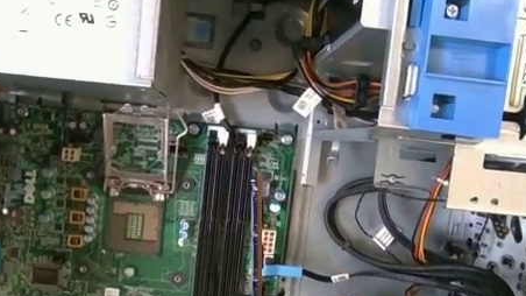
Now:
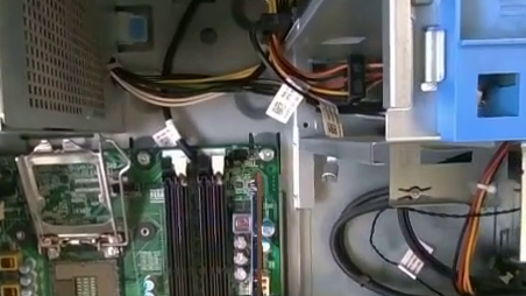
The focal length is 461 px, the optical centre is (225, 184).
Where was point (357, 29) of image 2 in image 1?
[367, 57]
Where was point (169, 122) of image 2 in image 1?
[217, 105]
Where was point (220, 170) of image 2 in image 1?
[252, 145]
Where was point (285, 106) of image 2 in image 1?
[307, 104]
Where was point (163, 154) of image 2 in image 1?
[209, 128]
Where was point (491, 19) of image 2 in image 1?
[446, 63]
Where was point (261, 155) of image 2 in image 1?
[282, 139]
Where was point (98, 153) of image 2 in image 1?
[165, 119]
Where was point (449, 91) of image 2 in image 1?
[417, 100]
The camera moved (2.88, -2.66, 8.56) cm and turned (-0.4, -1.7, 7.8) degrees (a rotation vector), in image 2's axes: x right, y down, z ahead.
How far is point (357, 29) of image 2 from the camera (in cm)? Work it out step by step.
Match in image 1: (367, 57)
Lens distortion: small
Corrected for the turn = (367, 57) rotated by (0.4, 1.7, -7.8) degrees = (363, 33)
Shift in x = 363 − 357 = 6 px, too small to triangulate
Depth ≈ 18.7 cm
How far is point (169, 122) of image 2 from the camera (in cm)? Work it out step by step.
Match in image 1: (217, 105)
Lens distortion: small
Corrected for the turn = (217, 105) rotated by (0.4, 1.7, -7.8) degrees = (220, 103)
Shift in x = 220 − 169 = 51 px
Pixels from centre = 220 − 225 = -5 px
Depth = (focal length × move right − pixels from centre × move ahead) / shift = (461 × 2.88 − (-5) × 8.56) / 51 = (1327.68 − (-42.8)) / 51 = 1370.48 / 51 = 26.9 cm
